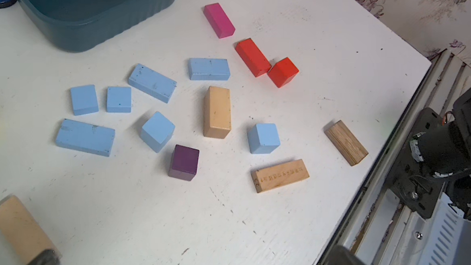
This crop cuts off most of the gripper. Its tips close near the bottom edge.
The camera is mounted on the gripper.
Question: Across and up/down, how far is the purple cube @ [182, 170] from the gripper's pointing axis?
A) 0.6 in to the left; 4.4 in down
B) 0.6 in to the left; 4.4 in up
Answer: A

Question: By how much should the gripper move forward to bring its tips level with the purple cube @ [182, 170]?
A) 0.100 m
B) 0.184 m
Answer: B

